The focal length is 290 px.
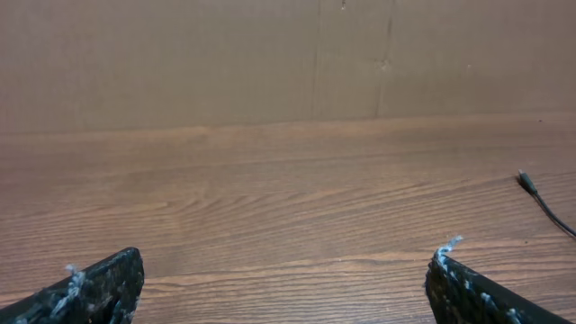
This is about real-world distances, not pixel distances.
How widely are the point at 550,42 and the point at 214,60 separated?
27.97 inches

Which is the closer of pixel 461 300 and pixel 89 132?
pixel 461 300

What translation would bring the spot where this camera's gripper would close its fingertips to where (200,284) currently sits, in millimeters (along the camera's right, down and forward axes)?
(-84, 84, 185)

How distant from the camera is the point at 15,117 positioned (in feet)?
1.809

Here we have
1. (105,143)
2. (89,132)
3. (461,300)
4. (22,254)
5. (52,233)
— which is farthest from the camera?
(89,132)

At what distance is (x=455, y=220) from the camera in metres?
0.360

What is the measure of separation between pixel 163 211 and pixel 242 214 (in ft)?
0.337

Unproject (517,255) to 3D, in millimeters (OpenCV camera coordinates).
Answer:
(247, 100, 313)

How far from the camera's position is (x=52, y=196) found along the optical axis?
399mm

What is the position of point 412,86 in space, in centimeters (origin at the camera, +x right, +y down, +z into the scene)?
(26.8, -16.5, 62.9)

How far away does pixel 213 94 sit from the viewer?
0.578 metres

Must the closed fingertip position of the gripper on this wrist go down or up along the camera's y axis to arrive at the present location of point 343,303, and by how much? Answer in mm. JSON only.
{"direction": "down", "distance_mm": 94}

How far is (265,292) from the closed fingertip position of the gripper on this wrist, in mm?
200

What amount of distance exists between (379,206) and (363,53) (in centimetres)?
33.9

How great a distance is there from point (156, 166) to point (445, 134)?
538 mm

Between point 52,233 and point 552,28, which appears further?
point 552,28

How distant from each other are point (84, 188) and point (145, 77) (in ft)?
0.780

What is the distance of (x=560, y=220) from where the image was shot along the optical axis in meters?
0.358

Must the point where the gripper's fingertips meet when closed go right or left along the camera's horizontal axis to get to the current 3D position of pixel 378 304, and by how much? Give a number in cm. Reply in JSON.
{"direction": "right", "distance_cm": 8.2}

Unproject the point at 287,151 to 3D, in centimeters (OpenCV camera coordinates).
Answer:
(-0.2, -2.0, 51.1)

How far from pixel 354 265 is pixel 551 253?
0.219m

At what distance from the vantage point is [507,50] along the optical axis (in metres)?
0.619

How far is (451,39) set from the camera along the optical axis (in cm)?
59.1

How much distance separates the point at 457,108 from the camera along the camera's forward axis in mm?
670

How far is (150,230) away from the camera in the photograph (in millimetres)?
343

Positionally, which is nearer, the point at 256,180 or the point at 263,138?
the point at 256,180

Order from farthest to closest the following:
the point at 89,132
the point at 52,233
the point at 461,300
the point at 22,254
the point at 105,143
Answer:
the point at 89,132 > the point at 105,143 > the point at 52,233 > the point at 22,254 > the point at 461,300
